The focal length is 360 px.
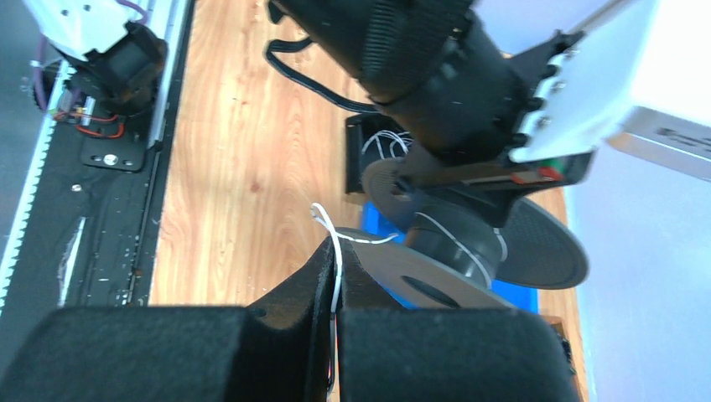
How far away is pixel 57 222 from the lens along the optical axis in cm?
42.8

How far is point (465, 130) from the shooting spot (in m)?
0.16

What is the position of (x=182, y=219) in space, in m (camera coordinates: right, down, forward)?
(-0.226, 0.028, 0.477)

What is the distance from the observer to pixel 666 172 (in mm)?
563

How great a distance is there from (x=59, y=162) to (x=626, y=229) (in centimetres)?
85.2

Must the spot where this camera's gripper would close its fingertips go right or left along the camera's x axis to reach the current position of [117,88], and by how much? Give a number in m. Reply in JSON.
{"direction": "left", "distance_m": 0.237}

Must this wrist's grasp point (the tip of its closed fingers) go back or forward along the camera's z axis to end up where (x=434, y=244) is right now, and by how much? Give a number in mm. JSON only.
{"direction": "forward", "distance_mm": 117}

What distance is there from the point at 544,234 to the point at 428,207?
0.273 ft

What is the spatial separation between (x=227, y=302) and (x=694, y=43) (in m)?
0.49

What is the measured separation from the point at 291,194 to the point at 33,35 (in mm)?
393

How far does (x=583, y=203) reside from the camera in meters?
0.69

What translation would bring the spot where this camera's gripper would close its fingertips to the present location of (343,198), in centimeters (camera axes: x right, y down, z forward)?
(-0.8, -2.1, 41.0)

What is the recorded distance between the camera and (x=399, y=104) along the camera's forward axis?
0.16 m

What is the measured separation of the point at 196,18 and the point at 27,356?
0.63 metres

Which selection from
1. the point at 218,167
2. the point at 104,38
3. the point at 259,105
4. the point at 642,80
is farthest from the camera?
the point at 259,105

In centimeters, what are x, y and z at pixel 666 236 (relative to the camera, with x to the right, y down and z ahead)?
(48.5, 5.8, 55.0)

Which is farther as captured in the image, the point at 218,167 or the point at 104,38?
the point at 218,167

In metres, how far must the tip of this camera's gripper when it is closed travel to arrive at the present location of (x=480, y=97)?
0.09

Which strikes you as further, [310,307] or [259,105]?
[259,105]

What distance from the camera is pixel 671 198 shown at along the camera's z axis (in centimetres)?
55.2

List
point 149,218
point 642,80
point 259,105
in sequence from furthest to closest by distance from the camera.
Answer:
point 259,105, point 149,218, point 642,80

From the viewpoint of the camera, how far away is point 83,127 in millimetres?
454

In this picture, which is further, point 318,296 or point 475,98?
point 475,98

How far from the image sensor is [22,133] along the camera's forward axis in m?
0.44

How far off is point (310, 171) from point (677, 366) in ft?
1.99

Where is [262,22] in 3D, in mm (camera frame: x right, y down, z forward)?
(-147, -287, 582)

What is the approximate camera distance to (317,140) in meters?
0.57
